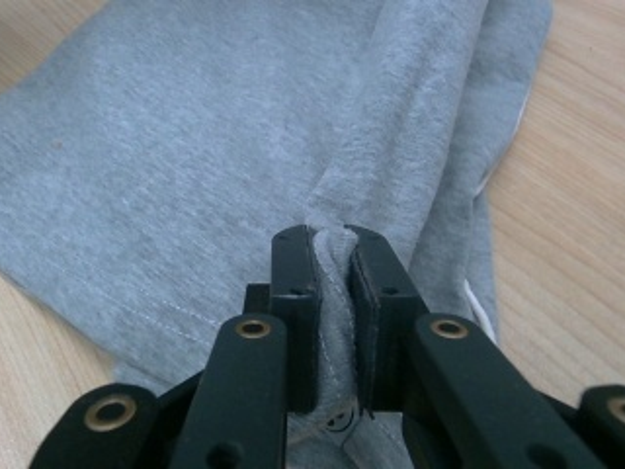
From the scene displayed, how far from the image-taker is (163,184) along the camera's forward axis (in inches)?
6.55

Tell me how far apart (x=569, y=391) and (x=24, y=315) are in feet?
0.606

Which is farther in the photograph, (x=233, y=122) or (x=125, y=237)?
(x=233, y=122)

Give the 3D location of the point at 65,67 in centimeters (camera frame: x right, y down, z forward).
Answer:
(-12.1, -8.2, 20.0)

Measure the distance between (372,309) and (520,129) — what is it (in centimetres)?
14.7

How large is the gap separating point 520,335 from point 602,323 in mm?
27

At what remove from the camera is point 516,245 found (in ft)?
0.522

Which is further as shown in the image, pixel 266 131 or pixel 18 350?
pixel 266 131

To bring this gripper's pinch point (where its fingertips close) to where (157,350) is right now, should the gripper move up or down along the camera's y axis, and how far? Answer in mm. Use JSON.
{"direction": "down", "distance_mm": 30}

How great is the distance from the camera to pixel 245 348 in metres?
0.065

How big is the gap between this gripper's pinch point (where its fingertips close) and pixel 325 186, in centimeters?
3.0

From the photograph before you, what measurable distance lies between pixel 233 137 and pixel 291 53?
0.053 m

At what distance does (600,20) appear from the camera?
224 millimetres

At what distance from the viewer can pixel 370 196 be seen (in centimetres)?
12.8

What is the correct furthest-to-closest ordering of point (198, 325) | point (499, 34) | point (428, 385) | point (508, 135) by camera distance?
point (499, 34) → point (508, 135) → point (198, 325) → point (428, 385)

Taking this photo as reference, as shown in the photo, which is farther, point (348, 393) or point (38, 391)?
point (38, 391)

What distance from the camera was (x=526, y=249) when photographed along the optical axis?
15.8 centimetres

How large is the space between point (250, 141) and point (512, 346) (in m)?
0.122

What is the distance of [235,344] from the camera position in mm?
66

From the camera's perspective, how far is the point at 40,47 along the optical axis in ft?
0.744

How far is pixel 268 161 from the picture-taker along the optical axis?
170 mm

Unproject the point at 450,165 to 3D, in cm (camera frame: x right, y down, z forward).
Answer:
(5.2, -2.7, 16.6)

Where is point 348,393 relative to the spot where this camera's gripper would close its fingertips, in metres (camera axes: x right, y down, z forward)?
(0.005, 0.026, -0.027)

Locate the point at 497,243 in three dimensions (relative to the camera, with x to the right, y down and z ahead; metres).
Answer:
(0.067, 0.003, 0.160)

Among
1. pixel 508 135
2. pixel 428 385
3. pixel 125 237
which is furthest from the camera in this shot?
pixel 508 135

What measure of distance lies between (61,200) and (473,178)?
0.162m

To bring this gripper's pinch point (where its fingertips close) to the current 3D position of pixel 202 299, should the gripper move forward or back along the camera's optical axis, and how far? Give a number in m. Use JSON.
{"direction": "forward", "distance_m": 0.027}
